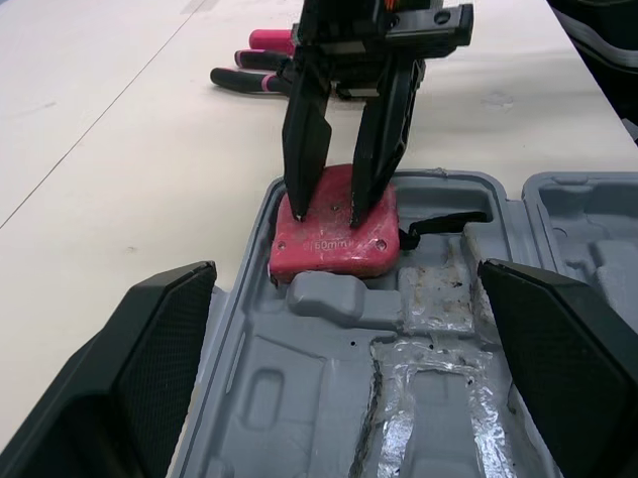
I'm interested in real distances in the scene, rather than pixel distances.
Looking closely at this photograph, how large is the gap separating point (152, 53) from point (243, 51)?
0.145 m

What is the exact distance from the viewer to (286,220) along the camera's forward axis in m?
0.192

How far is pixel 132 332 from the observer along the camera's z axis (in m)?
0.063

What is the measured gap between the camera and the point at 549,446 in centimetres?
7.4

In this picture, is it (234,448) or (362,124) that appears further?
(362,124)

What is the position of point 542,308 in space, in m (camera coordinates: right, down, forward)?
(0.042, 0.013, 0.075)

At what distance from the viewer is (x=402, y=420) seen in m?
0.137

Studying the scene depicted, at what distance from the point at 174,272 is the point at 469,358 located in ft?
0.377

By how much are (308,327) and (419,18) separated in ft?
0.434

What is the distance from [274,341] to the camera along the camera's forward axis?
0.162 m

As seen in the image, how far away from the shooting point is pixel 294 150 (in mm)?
178

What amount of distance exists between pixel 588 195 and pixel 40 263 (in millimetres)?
297

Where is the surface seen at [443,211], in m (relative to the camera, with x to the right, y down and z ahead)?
(0.063, -0.014, 0.203)

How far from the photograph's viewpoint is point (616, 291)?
0.490 ft

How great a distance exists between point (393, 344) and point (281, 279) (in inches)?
2.26

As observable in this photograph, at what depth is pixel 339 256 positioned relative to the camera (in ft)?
0.566

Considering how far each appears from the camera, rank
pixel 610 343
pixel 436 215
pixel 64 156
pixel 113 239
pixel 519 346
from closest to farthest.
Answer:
pixel 610 343
pixel 519 346
pixel 436 215
pixel 113 239
pixel 64 156

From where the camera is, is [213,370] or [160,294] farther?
[213,370]

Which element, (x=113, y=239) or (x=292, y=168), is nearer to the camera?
(x=292, y=168)

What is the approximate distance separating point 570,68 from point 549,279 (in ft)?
0.968

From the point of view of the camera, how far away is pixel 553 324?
0.071 m

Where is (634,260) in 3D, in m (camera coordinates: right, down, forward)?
(0.126, 0.009, 0.157)

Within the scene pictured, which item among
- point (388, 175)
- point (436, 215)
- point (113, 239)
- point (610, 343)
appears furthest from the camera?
point (113, 239)
